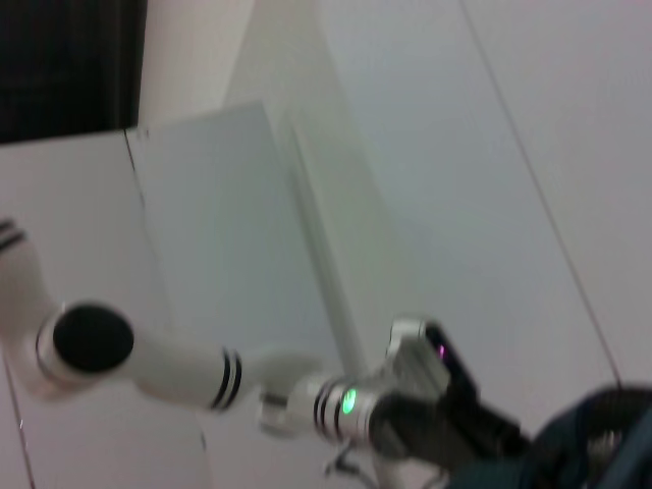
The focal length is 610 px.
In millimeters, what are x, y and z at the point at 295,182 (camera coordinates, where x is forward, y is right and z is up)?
(1619, -98, 169)

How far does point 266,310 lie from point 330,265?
7.62 inches

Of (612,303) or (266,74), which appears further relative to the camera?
(266,74)

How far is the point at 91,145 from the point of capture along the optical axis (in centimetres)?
158.4

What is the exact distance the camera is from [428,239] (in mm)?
1077

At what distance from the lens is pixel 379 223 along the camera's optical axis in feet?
4.060

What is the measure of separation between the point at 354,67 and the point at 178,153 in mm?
607

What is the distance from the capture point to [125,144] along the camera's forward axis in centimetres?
159.5

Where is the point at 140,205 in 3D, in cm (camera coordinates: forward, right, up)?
(156.0, -48.6, 10.5)

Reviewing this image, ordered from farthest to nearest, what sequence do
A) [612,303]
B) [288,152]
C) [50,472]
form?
[288,152], [50,472], [612,303]

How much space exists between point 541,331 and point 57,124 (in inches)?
154.01

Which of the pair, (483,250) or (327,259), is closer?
(483,250)

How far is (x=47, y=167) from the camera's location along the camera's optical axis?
5.110 ft

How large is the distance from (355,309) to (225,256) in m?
0.359

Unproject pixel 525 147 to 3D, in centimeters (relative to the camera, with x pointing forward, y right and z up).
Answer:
(83.2, 25.8, 13.4)

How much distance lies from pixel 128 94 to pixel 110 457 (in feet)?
9.080

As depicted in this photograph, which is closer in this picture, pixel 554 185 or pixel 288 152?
pixel 554 185

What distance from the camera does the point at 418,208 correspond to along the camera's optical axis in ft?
3.565

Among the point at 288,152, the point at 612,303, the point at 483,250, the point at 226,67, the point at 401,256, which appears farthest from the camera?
the point at 226,67

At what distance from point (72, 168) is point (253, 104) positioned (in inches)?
19.02

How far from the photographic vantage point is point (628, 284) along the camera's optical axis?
730 millimetres

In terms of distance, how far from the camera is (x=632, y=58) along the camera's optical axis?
0.669 meters

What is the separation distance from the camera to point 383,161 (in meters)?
1.158
